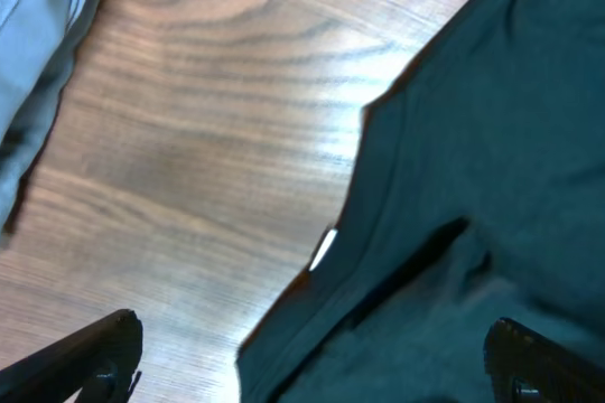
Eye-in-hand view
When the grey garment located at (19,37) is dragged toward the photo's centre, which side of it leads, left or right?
right
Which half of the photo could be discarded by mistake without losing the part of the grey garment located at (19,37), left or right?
right
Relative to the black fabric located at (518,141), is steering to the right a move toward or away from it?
toward
